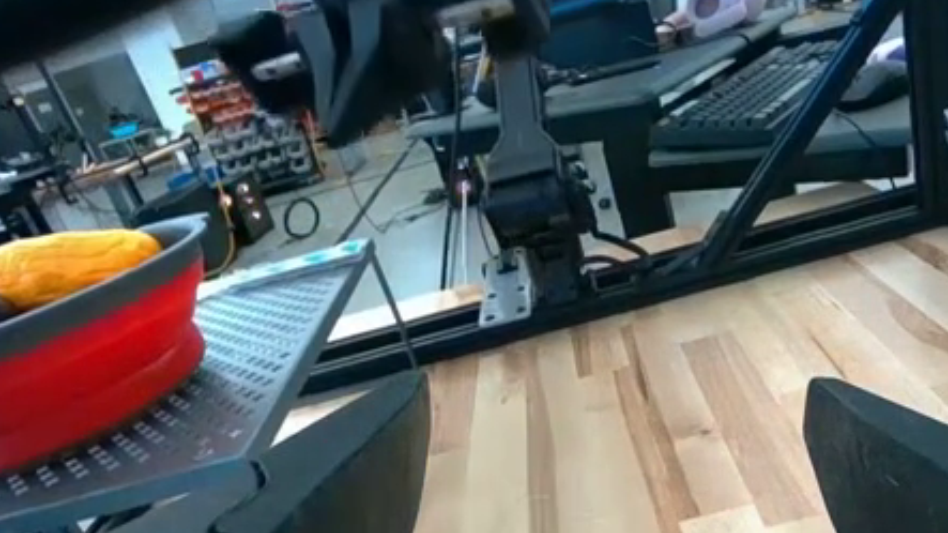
To bring the tool in line with the red strainer bowl located at (58,373), nudge it left.
The camera sees the red strainer bowl located at (58,373) at a depth of 31.8 cm.
